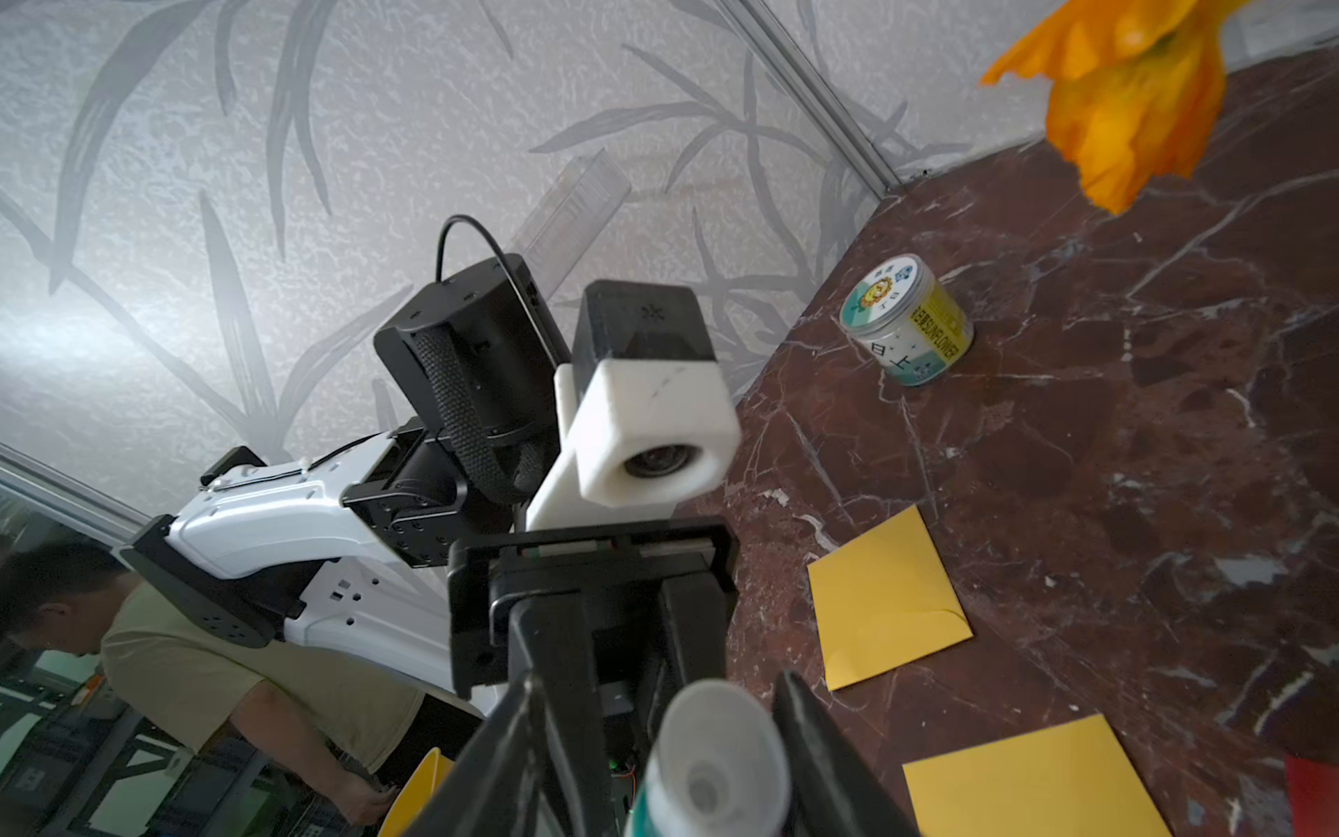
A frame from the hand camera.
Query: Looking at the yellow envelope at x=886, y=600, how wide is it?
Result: 4.2 inches.
